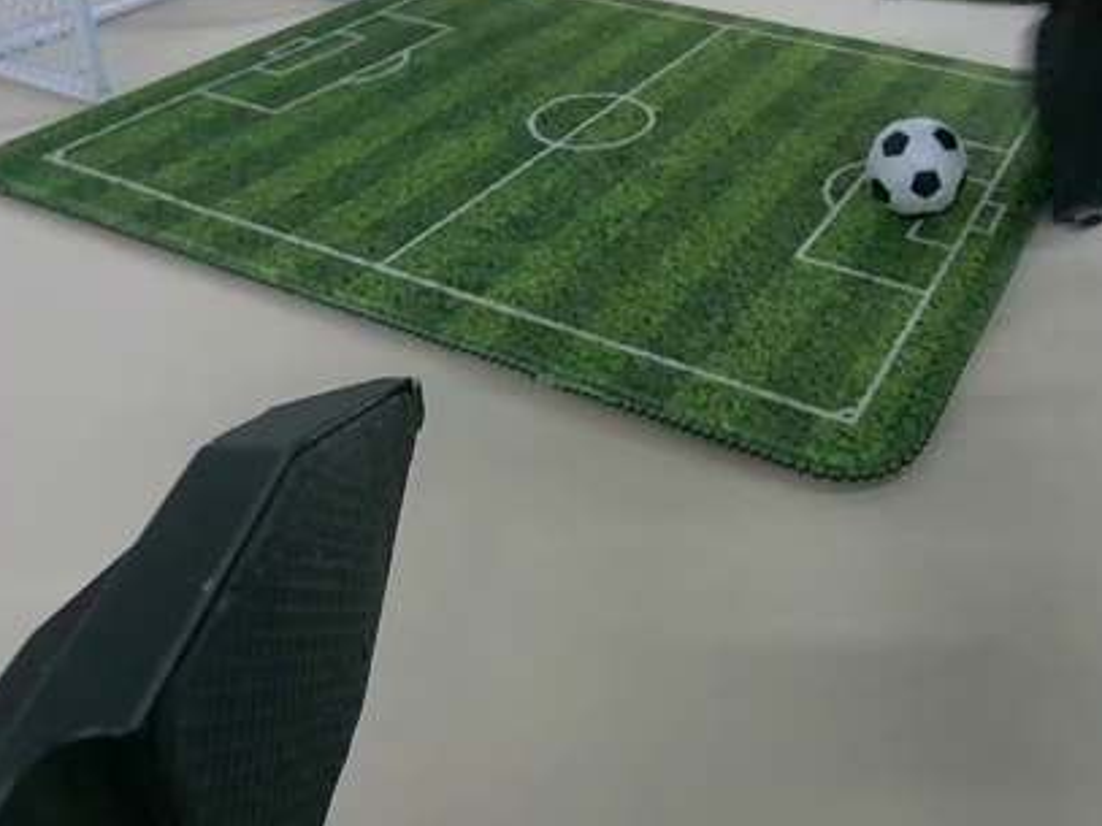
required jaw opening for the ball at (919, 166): 0.024 m
